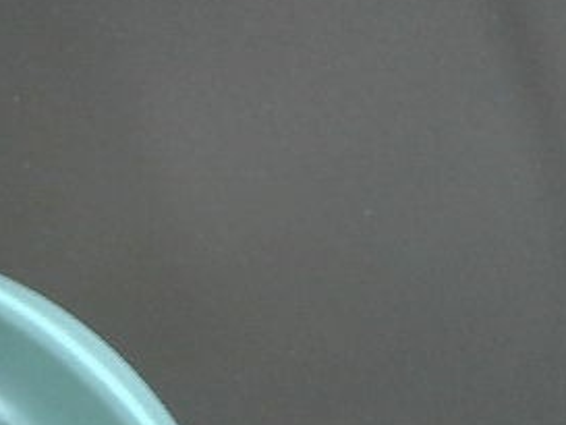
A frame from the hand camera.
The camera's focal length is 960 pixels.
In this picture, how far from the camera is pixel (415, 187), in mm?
The camera is 220 mm from pixel (415, 187).
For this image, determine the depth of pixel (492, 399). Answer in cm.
About 23.3 cm from the camera.
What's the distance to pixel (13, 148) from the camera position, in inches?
Close to 8.5 in.
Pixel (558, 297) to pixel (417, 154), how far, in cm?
About 4.6 cm.
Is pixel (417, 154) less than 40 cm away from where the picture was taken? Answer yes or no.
yes
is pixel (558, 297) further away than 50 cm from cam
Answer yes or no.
no
